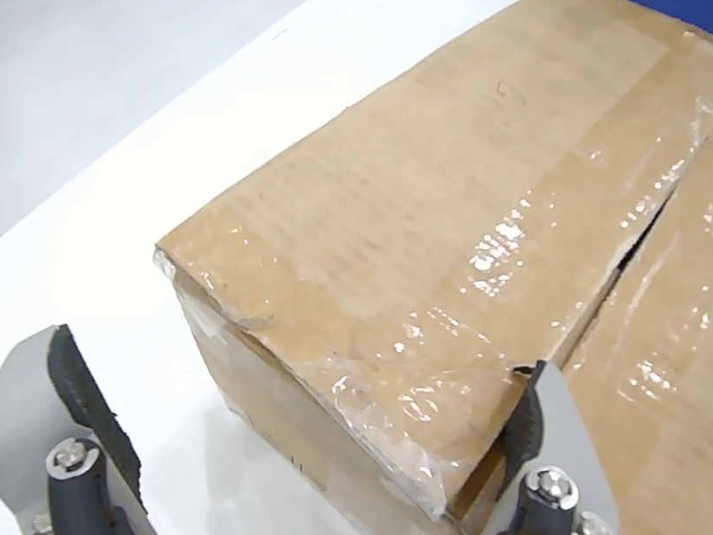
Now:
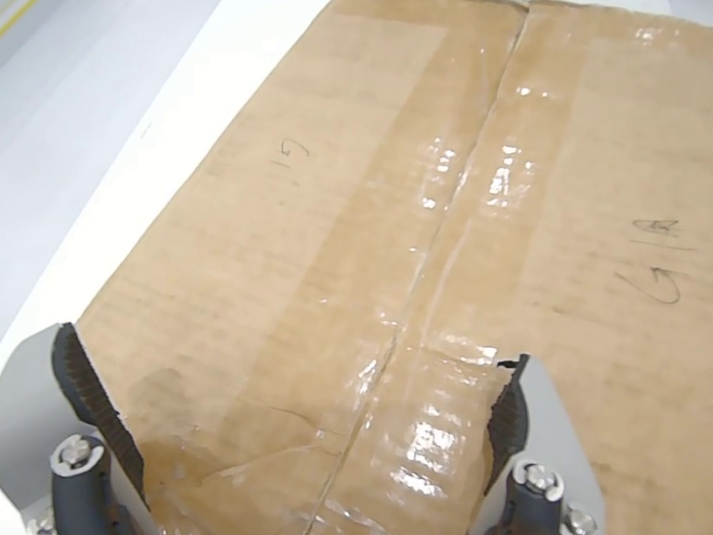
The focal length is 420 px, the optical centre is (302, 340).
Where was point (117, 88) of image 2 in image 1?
out of view
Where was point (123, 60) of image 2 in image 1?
out of view
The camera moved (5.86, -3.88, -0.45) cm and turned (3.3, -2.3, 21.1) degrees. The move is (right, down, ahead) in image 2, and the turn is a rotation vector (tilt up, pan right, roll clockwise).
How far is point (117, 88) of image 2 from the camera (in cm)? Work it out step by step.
Match in image 1: out of view, so can't triangulate
Estimated depth ≈ 183.7 cm
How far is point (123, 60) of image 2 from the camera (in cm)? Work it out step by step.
Match in image 1: out of view, so can't triangulate
Estimated depth ≈ 194.4 cm
